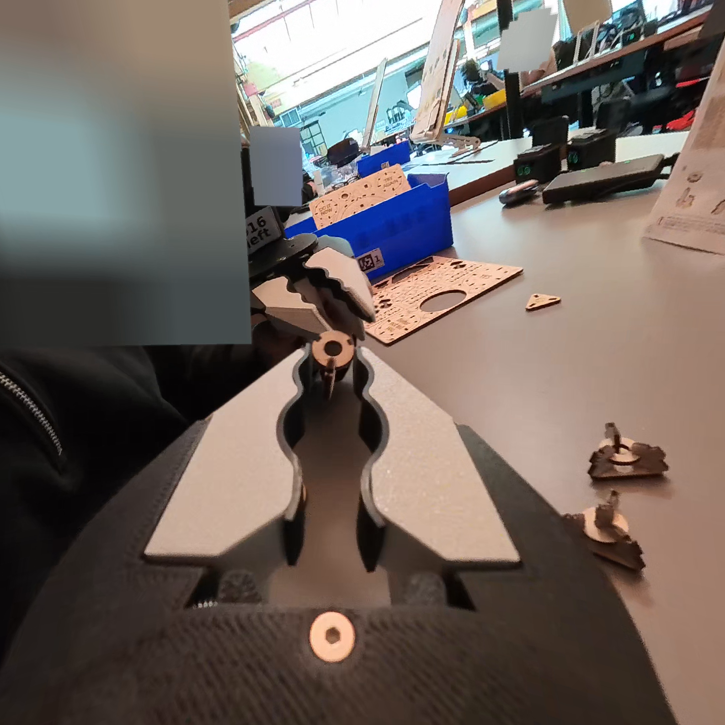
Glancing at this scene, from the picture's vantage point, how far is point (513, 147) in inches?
41.31

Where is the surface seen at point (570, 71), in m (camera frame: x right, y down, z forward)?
(1.206, -1.701, 2.375)

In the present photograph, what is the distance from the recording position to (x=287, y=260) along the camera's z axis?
0.282 meters

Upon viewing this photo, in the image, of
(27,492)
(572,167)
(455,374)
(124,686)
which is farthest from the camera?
(572,167)

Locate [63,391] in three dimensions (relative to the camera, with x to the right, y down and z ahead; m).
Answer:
(-0.214, 0.021, 0.246)

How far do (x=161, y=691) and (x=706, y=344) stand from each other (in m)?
0.324

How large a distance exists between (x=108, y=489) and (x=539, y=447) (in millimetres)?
295

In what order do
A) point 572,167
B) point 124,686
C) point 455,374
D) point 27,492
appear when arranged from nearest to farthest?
point 124,686 < point 27,492 < point 455,374 < point 572,167

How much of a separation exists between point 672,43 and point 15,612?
2.665 meters

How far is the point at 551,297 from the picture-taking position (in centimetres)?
36.1

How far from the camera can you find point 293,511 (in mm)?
69

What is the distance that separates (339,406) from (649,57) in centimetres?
262.9

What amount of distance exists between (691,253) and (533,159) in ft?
1.476

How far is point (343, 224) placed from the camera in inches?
21.56

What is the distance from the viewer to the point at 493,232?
1.931 feet

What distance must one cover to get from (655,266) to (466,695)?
41.1cm

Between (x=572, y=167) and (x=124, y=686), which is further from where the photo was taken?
(x=572, y=167)

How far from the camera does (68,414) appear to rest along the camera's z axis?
9.64 inches

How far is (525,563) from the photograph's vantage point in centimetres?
6.4

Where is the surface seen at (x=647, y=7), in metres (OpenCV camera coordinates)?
(2.997, -3.751, 4.396)

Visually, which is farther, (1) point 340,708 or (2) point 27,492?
(2) point 27,492

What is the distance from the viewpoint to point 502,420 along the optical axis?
0.252 metres
